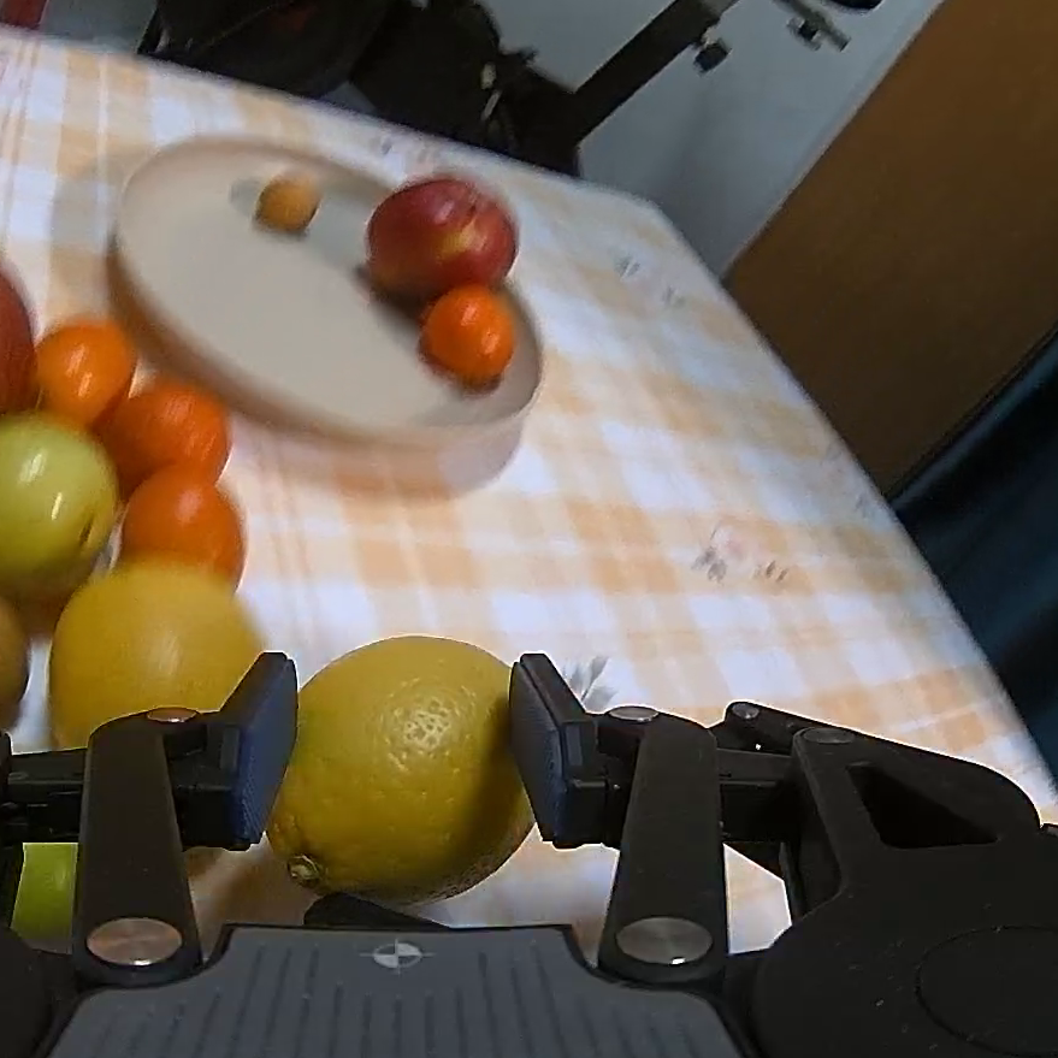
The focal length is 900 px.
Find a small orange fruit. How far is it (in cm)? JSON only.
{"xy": [467, 336], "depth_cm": 37.7}
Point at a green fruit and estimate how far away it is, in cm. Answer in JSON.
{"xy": [27, 492], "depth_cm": 20.7}
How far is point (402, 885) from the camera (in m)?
0.143
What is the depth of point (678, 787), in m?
0.086
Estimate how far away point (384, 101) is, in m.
1.362
